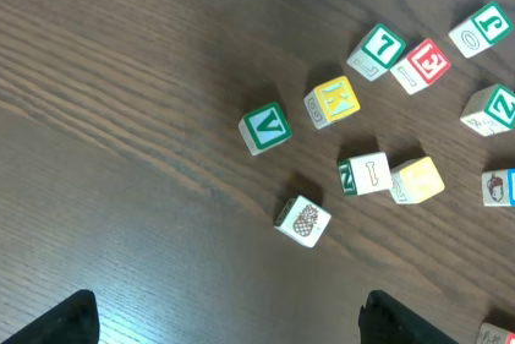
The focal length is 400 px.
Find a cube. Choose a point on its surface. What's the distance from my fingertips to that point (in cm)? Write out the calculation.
Where the fingertips would meet: pixel (223, 313), depth ≈ 9.5 cm
Cube: pixel (486, 27), depth ≈ 33.4 cm
Ahead = object depth − fingertip depth = 33.4 − 9.5 = 23.9 cm
Right of the fingertips ≈ 22.1 cm
Down from the fingertips ≈ -15.7 cm
Total distance = √(ahead² + right² + down²) = √(23.9² + 22.1² + (-15.7)²) = 36.1 cm
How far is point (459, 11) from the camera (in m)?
0.37
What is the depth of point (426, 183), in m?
0.32
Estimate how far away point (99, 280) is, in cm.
31.5
